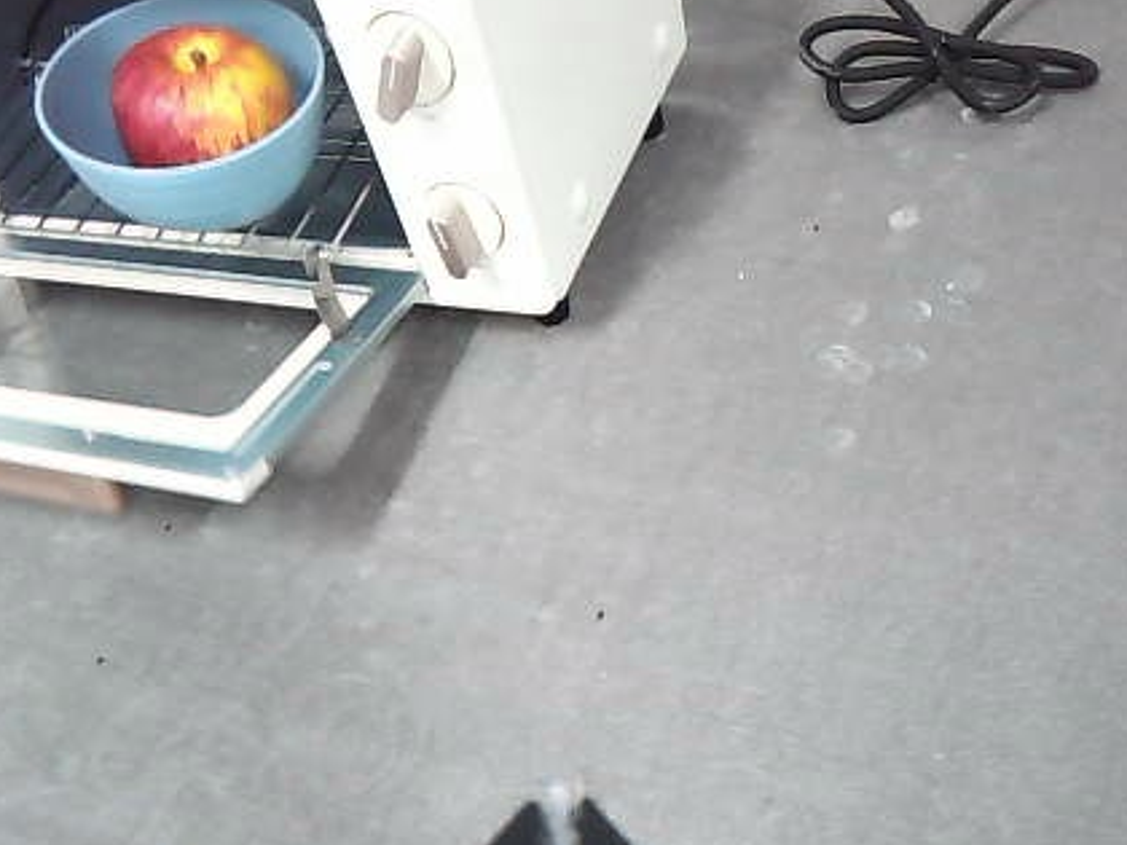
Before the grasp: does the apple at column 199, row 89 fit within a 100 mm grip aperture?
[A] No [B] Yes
[B]
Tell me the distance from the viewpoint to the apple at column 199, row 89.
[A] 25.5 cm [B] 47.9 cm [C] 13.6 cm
[B]
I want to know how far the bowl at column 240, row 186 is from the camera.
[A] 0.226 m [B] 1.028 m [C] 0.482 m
[C]
